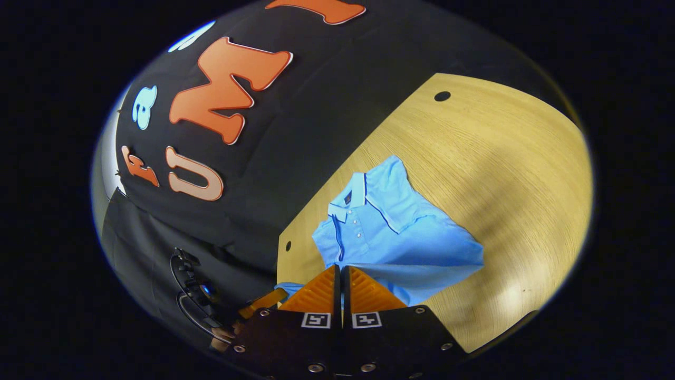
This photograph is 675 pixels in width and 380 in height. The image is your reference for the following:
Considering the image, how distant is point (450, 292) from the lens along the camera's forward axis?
0.158 meters

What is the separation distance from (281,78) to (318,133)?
0.752ft

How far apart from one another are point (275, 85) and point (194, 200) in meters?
0.628

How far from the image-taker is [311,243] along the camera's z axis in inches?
20.71

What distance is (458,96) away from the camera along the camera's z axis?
0.272 m

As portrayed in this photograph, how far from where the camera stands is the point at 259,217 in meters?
0.724

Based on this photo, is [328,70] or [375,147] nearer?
[328,70]

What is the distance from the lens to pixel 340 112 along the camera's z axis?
1.481 feet

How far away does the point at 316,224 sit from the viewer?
557 mm

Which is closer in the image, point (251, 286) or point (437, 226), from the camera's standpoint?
point (437, 226)

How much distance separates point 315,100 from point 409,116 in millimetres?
272

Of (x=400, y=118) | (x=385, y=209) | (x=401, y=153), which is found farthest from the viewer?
(x=400, y=118)

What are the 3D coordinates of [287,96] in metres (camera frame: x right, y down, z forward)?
(-0.139, -0.301, 0.374)

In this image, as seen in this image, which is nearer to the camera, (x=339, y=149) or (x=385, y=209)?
(x=385, y=209)

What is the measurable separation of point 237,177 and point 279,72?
1.411ft

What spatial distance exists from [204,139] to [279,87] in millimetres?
304

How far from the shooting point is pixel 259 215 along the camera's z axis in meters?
0.714

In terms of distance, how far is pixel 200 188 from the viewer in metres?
0.522

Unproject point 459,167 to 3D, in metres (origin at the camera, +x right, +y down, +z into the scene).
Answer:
(0.211, -0.054, 0.236)

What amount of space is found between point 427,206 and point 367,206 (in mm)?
158

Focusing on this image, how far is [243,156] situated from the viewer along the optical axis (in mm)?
483

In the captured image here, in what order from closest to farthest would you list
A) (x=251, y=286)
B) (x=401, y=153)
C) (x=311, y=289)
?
(x=311, y=289) < (x=401, y=153) < (x=251, y=286)

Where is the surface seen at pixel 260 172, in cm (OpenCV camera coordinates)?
(-28.0, -8.6, 55.1)
